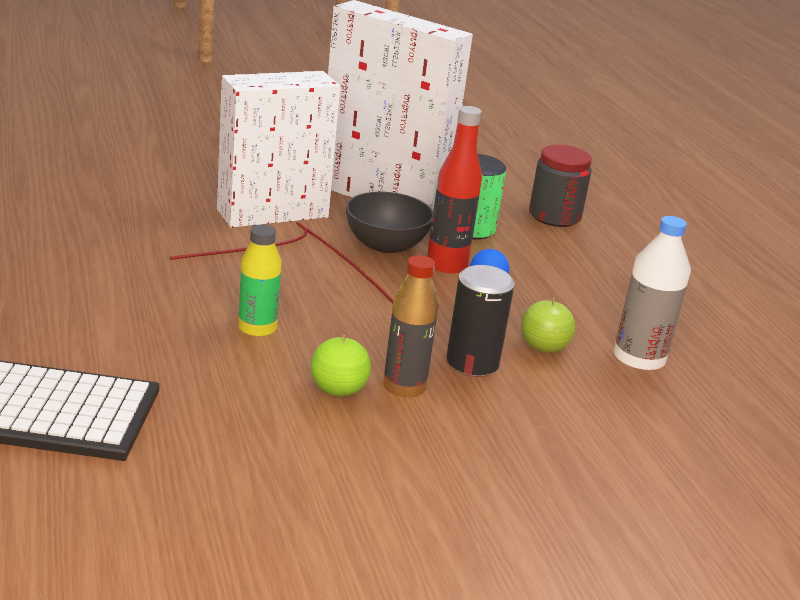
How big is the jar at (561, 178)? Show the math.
Actual span: about 12.5 cm
Edges: (552, 225), (568, 146)
Span in the image = sqrt((568 - 552)^2 + (225 - 146)^2) = 81 px
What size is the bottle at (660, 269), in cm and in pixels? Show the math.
Actual span: about 19.6 cm
Edges: (637, 367), (674, 217)
Span in the image = sqrt((674 - 637)^2 + (367 - 217)^2) = 154 px
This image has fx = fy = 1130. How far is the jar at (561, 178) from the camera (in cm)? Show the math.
Depth = focal length * actual span / span in the image = 1130 * 12.5 / 81 = 174.4 cm
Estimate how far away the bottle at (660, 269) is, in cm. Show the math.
Depth = focal length * actual span / span in the image = 1130 * 19.6 / 154 = 143.8 cm
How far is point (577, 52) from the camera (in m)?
2.617
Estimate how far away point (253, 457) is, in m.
1.182
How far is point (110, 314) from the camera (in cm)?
139.5
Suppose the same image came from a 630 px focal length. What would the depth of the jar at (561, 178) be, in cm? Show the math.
Depth = focal length * actual span / span in the image = 630 * 12.5 / 81 = 97.2 cm
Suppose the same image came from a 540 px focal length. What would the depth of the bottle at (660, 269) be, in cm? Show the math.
Depth = focal length * actual span / span in the image = 540 * 19.6 / 154 = 68.7 cm
